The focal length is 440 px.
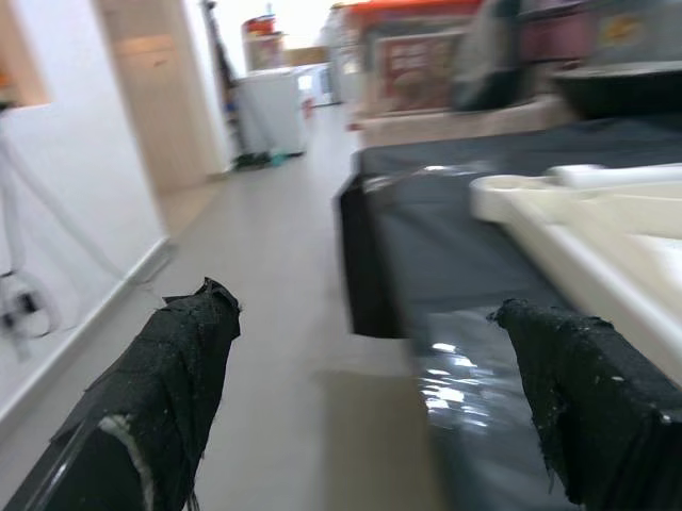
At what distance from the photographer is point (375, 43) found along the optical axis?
1.050 m

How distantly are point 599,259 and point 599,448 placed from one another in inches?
10.43

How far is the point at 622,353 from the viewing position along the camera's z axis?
6.9 centimetres

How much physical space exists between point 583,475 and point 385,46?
1122mm

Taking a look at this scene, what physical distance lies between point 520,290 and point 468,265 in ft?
0.174

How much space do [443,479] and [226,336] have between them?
151 mm

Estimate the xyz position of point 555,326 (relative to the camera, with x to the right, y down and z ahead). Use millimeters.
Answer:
(40, 13, 81)

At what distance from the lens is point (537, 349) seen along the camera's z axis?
8.8cm

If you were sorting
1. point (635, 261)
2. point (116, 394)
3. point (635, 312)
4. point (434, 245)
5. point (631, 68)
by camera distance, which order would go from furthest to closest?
point (631, 68) → point (434, 245) → point (635, 261) → point (635, 312) → point (116, 394)

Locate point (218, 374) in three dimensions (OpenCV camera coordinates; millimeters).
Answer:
(-25, 24, 89)

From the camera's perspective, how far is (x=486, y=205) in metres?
0.424

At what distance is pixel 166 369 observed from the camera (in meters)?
0.067

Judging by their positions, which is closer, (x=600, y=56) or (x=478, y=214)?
(x=478, y=214)

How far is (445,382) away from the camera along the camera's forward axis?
0.787ft

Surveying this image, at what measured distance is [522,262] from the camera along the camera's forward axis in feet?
1.140

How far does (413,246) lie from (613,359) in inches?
13.09

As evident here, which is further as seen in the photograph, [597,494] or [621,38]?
[621,38]

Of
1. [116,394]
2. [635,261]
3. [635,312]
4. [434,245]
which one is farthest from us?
[434,245]

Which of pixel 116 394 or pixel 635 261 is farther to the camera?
pixel 635 261

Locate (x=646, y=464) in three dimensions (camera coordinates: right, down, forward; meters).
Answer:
(0.043, 0.029, 0.061)

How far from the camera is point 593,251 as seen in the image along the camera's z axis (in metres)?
0.305

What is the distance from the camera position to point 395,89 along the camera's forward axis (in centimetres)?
109.1
